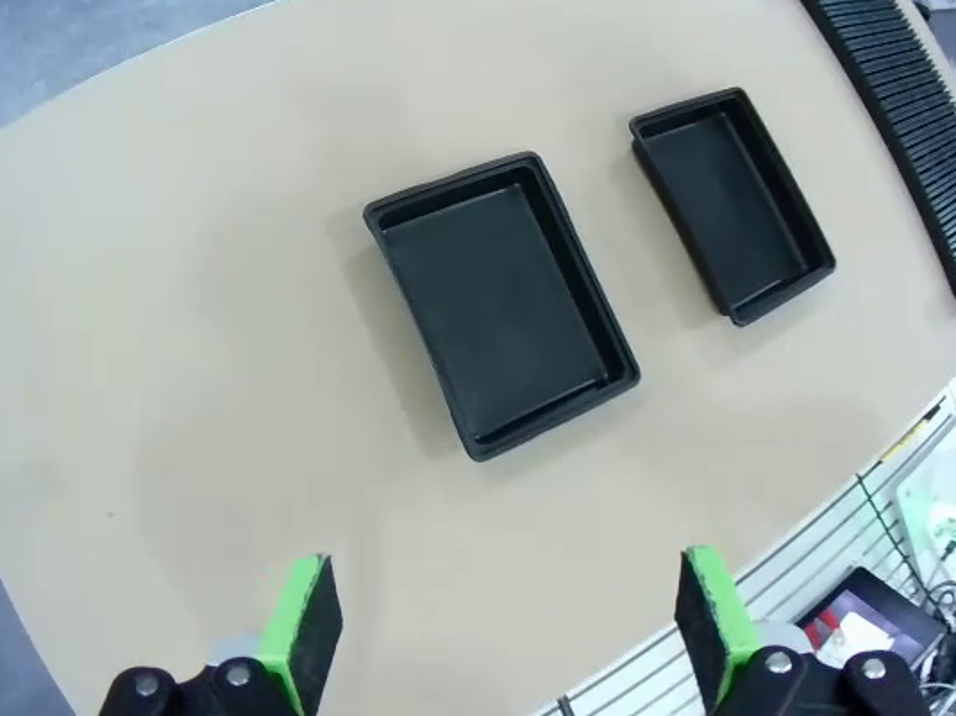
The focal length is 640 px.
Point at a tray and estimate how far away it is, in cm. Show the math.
Pixel: (526, 341)
Edges: (451, 177), (558, 424)
Apparent span = √((558 − 451)² + (424 − 177)²) = 269 px
True span ≈ 19.0 cm
Distance = focal length × true span ÷ apparent span = 640 × 19.0 ÷ 269 = 45.2 cm
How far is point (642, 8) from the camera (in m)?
0.541
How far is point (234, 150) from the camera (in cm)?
42.8
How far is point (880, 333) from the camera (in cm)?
57.0
